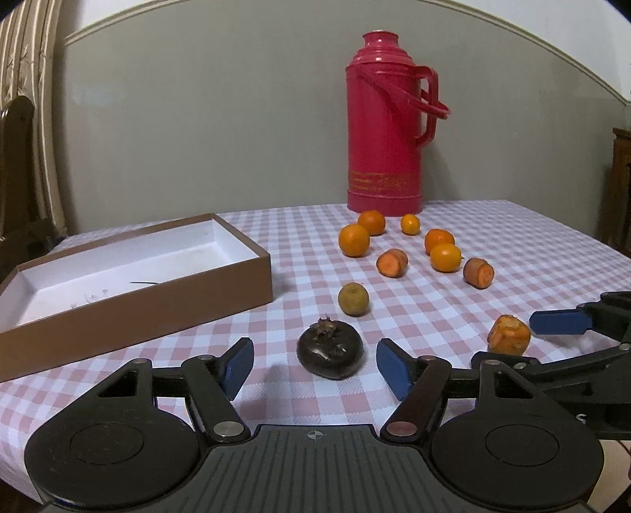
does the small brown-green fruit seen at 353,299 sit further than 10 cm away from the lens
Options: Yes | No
Yes

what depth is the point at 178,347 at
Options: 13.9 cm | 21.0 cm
21.0 cm

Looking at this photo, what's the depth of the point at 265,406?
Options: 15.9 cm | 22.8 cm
15.9 cm

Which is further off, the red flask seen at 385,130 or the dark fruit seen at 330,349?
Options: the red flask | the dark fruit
the red flask

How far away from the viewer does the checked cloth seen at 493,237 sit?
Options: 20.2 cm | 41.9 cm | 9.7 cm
41.9 cm

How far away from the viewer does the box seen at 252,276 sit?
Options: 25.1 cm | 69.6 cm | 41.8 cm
25.1 cm

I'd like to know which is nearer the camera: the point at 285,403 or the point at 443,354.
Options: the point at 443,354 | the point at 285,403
the point at 285,403

